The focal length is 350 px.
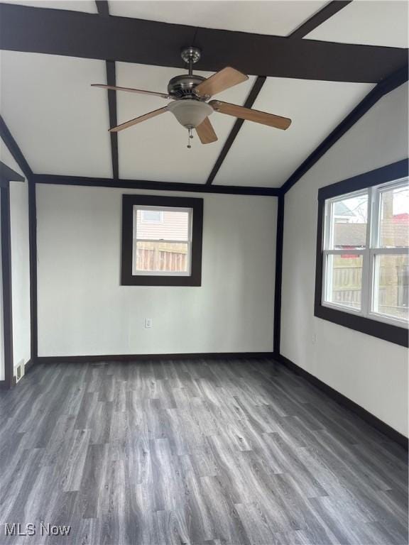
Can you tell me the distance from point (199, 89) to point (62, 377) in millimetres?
3459

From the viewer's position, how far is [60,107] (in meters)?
3.05

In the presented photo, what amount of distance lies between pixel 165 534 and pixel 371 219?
2.83 metres

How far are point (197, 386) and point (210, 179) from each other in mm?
2563

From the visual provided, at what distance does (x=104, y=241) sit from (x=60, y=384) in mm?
1806

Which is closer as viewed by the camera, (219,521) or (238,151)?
(219,521)

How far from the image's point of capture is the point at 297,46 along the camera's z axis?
2303mm

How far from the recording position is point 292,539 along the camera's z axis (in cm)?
180

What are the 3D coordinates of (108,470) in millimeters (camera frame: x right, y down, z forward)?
(-637, 1324, 2330)

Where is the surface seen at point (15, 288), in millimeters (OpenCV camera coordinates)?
(-2060, 174, 3803)

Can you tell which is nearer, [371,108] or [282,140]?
[371,108]

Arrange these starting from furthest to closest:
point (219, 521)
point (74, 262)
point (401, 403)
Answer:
point (74, 262) > point (401, 403) > point (219, 521)

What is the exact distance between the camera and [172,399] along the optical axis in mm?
3498

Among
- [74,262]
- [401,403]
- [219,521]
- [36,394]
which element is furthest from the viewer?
[74,262]

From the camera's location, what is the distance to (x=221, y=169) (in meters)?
4.30

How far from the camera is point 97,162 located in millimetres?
4090

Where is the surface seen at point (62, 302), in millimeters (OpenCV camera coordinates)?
(-1831, 388, 4492)

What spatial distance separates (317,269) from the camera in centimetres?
398

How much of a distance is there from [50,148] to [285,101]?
2.47 metres

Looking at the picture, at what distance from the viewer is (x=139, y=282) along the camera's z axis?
463 centimetres

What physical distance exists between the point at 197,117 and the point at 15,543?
248cm

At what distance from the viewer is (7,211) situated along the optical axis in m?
3.56

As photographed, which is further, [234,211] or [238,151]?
[234,211]
